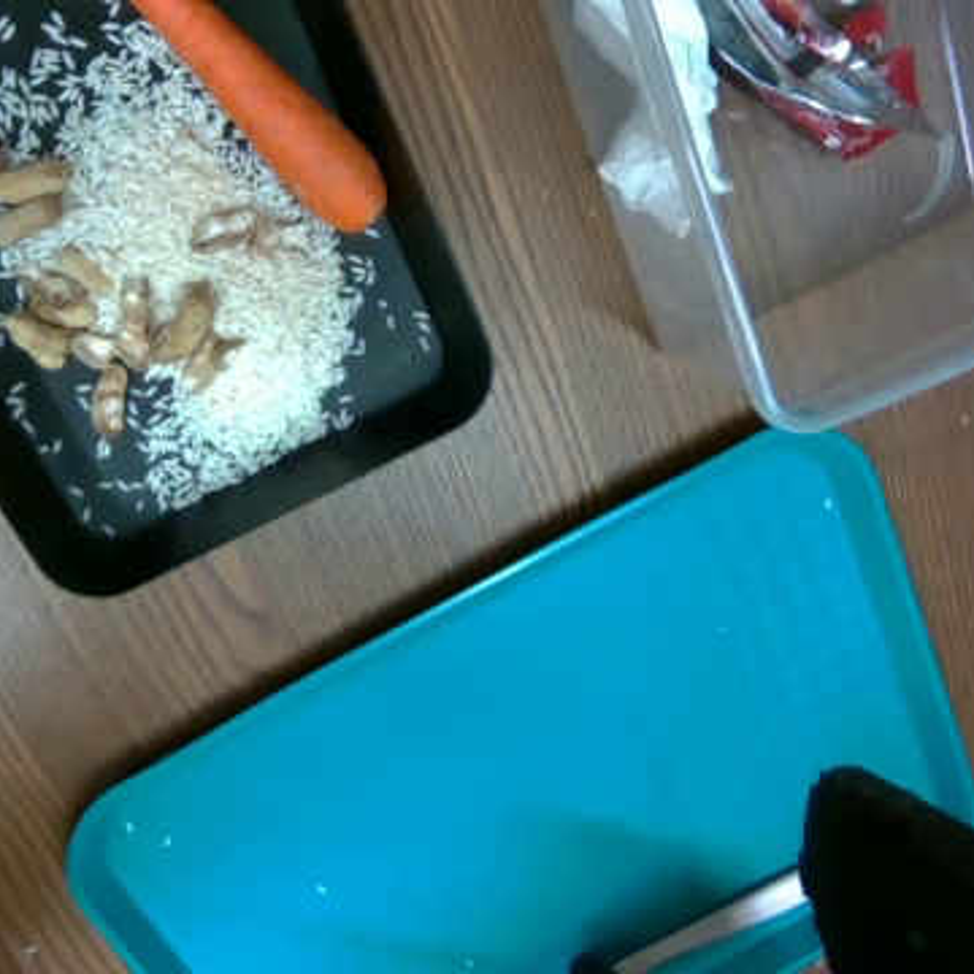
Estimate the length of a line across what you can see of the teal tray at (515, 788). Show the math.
True size ≈ 42.3 cm
Edges: (91, 916), (918, 611)
Size in the image = √((918 − 91)² + (916 − 611)²) = 881 px
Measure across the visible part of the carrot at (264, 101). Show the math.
True size ≈ 2.3 cm
Edges: (240, 126), (288, 78)
Size in the image = √((288 − 240)² + (126 − 78)²) = 68 px
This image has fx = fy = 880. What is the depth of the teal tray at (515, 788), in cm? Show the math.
Distance from the camera = focal length × true size / size in the image = 880 × 42.3 / 881 = 42.3 cm
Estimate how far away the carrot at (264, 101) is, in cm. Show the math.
Distance from the camera = focal length × true size / size in the image = 880 × 2.3 / 68 = 29.8 cm
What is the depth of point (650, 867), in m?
0.460
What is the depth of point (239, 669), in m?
0.389
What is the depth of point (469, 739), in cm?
41.8
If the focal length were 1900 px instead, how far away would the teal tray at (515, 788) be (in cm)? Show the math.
Distance from the camera = focal length × true size / size in the image = 1900 × 42.3 / 881 = 91.2 cm
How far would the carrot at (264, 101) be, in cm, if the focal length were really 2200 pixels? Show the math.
Distance from the camera = focal length × true size / size in the image = 2200 × 2.3 / 68 = 74.4 cm
